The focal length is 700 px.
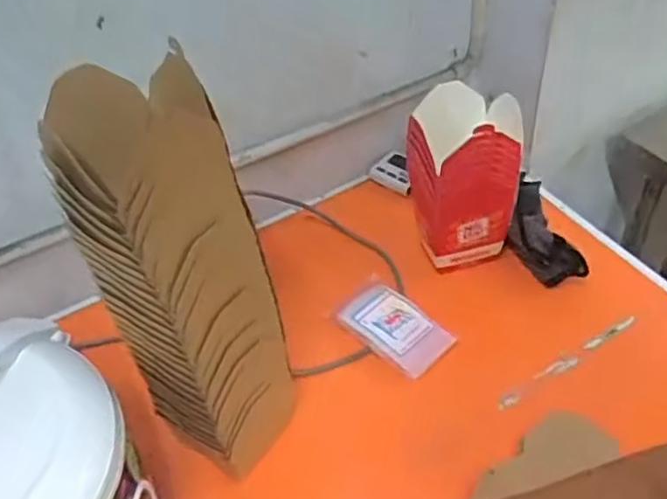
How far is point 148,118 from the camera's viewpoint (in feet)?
1.77

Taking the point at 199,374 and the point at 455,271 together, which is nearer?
the point at 199,374

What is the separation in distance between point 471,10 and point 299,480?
696 millimetres

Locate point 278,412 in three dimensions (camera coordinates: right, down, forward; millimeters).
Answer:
(-58, 171, 735)

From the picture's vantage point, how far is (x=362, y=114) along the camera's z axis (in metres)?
0.97

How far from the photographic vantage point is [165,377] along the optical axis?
60.8 cm

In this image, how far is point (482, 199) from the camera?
83.6 centimetres

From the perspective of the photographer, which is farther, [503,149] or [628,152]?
[628,152]

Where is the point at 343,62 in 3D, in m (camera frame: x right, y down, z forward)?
(0.012, -0.241, 0.900)

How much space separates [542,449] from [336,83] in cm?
51.6

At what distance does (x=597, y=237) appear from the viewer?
37.13 inches

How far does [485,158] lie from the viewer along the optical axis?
2.573ft

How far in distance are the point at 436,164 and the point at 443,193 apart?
0.05 m

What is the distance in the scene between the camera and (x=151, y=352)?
0.59 m

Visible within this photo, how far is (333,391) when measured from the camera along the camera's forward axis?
32.71 inches

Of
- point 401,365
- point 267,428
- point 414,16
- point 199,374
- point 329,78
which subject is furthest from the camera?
point 414,16

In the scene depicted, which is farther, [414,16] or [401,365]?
[414,16]

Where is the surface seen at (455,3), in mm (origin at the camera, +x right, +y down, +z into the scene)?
(177, -356, 1008)

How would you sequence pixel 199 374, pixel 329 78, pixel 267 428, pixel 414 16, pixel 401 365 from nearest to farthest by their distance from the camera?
1. pixel 199 374
2. pixel 267 428
3. pixel 401 365
4. pixel 329 78
5. pixel 414 16

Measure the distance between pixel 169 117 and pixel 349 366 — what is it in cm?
40.6

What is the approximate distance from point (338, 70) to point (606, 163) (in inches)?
19.66

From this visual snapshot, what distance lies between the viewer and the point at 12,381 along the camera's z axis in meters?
0.52

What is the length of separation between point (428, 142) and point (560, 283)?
27.6 cm
